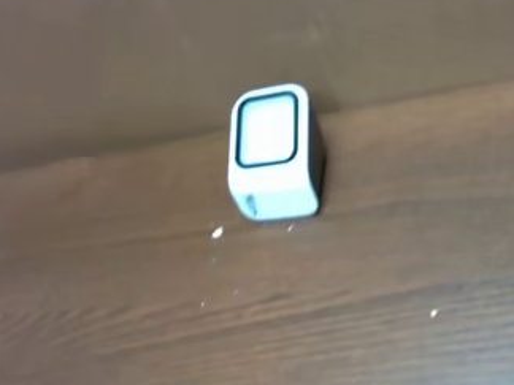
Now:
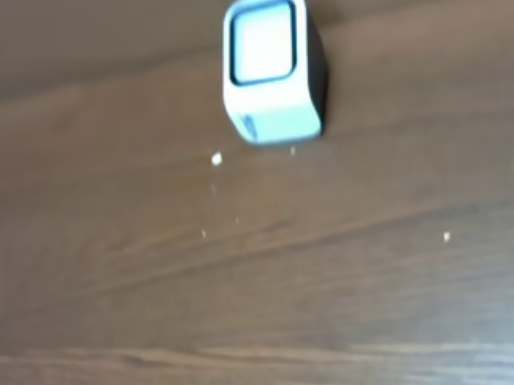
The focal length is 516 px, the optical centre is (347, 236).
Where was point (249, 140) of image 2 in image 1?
[250, 216]
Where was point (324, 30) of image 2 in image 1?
[323, 118]
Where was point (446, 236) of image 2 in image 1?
[433, 312]
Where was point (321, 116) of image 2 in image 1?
[318, 197]
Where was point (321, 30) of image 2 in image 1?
[320, 119]
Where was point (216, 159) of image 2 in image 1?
[217, 233]
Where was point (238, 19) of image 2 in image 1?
[245, 108]
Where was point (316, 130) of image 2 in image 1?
[313, 210]
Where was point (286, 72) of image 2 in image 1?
[287, 156]
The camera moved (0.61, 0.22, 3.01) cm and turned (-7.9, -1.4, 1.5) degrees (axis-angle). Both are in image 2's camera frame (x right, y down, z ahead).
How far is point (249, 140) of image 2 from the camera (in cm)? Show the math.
In image 1: (250, 216)
Lens distortion: small
Corrected for the turn = (250, 216) rotated by (7.9, 1.4, -1.5) degrees = (260, 147)
Shift in x = 260 - 249 = 11 px
Pixels from centre = 260 - 347 = -87 px
Depth = (focal length · move right - pixels from centre · move ahead) / shift = (516 · 0.61 - (-87) · 3.01) / 11 = (314.76 - (-261.87)) / 11 = 576.63 / 11 = 52.4 cm
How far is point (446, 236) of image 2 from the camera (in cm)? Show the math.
In image 1: (433, 312)
Lens distortion: small
Corrected for the turn = (433, 312) rotated by (7.9, 1.4, -1.5) degrees = (446, 238)
Shift in y = 238 - 236 = 2 px, too small to triangulate
Depth ≈ 42.6 cm
